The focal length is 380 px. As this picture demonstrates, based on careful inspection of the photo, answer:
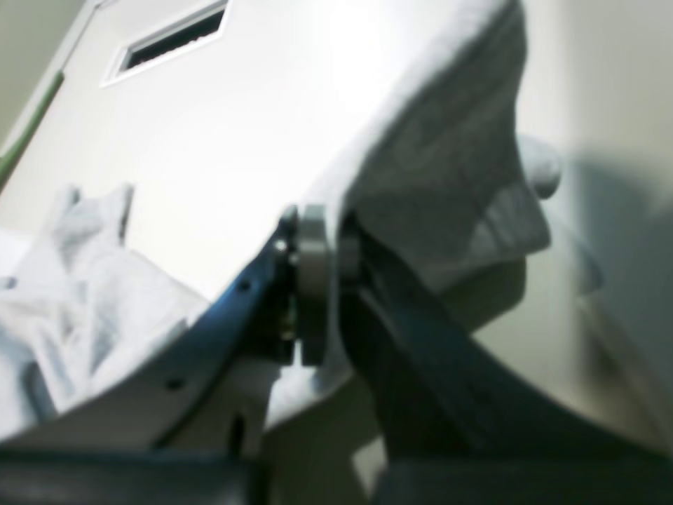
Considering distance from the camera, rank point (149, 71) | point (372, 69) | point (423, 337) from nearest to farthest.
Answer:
point (423, 337) → point (372, 69) → point (149, 71)

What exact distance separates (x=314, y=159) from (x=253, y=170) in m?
0.055

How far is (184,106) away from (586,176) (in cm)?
34.8

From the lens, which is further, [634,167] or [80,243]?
[80,243]

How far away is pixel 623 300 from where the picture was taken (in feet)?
0.534

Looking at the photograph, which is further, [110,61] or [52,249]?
[110,61]

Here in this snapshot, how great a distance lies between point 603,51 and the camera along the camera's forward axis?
0.672ft

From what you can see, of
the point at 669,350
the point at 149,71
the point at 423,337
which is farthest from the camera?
the point at 149,71

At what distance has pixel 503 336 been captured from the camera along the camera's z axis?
177 millimetres

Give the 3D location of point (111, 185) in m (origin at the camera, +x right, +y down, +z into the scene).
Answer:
(-0.229, -0.068, 0.382)

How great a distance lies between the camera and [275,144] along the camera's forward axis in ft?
0.962

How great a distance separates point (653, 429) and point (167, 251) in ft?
0.996

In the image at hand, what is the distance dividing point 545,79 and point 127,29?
55.5 cm

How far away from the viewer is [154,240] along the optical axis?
0.316 metres

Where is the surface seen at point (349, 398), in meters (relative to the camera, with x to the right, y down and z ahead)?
(0.006, 0.074, 0.195)

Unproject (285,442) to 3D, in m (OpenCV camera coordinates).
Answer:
(-0.027, 0.100, 0.200)

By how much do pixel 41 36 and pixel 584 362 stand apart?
33.06 inches

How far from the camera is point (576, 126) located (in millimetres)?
197

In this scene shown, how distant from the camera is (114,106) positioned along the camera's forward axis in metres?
0.452

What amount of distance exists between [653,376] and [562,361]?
30 millimetres

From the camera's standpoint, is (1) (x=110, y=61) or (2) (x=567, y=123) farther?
(1) (x=110, y=61)

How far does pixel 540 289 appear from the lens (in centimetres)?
17.7

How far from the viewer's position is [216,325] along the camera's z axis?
2.80 inches
